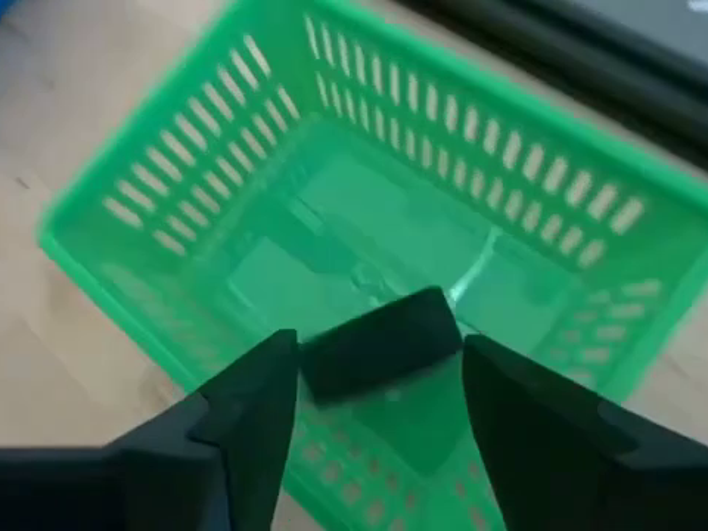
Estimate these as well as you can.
The estimated depth of the surface at (216, 143) from the camera is 6.6 in.
Compared with the surface at (325, 24), the surface at (325, 77) is farther from the lens by 0.9 in.
A string stretched from the surface at (62, 362) to the surface at (216, 143) would measure 4.3 in.
The surface at (273, 372) lies at a distance from the surface at (314, 419) of about 3.5 in.
From the lens, the surface at (62, 362) is about 7.4 in away.
